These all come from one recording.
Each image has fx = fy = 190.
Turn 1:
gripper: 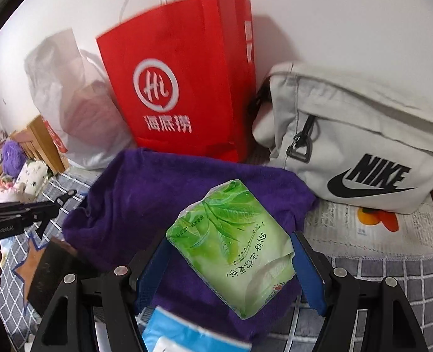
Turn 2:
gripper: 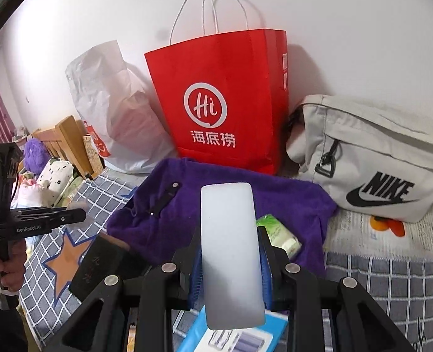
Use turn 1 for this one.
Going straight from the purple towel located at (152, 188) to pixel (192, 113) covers 14.6 cm.
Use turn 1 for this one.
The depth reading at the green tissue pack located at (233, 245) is 9.8 cm.
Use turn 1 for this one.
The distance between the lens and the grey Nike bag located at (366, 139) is 17.2 cm.
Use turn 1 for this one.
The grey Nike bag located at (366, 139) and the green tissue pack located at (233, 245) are 20.0 cm apart.
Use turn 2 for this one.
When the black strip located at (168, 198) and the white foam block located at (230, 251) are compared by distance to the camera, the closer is the white foam block.
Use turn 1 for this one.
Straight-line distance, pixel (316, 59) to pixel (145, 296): 35.8 cm.
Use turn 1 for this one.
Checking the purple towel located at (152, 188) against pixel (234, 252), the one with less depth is pixel (234, 252).
